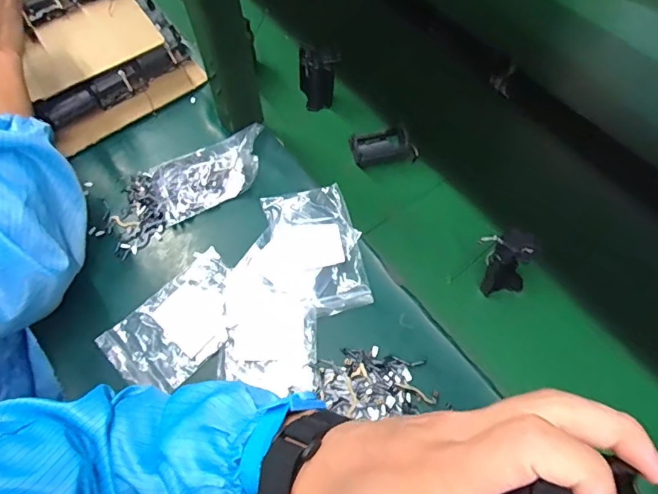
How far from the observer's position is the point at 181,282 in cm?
53.0

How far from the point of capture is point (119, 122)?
0.65 m

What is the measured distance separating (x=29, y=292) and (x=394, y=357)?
34.6 centimetres

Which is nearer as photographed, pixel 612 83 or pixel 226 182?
pixel 226 182

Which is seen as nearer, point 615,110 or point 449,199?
point 449,199

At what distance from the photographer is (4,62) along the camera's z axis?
0.49 meters

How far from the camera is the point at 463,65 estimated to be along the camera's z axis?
0.70m

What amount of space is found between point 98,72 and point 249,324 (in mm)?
388

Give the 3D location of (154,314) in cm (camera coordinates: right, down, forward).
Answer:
(-18.6, 7.2, 52.0)

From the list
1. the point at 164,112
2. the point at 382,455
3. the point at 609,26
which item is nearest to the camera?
the point at 382,455

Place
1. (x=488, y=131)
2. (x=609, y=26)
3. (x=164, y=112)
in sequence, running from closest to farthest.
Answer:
1. (x=164, y=112)
2. (x=488, y=131)
3. (x=609, y=26)

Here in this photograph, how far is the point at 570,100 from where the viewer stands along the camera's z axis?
3.691 ft

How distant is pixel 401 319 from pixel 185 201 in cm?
28.1

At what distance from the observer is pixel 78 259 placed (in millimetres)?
520

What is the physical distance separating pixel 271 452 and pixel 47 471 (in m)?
0.14

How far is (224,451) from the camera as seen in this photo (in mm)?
283

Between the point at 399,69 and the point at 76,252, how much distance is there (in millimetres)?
482

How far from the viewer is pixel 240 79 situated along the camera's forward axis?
547 millimetres

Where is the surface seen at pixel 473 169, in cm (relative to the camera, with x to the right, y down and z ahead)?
(22.3, -12.0, 75.5)

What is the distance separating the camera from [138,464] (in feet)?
1.07

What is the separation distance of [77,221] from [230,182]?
0.560ft

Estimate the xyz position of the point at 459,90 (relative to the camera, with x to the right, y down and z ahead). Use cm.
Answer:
(19.1, -22.9, 71.8)
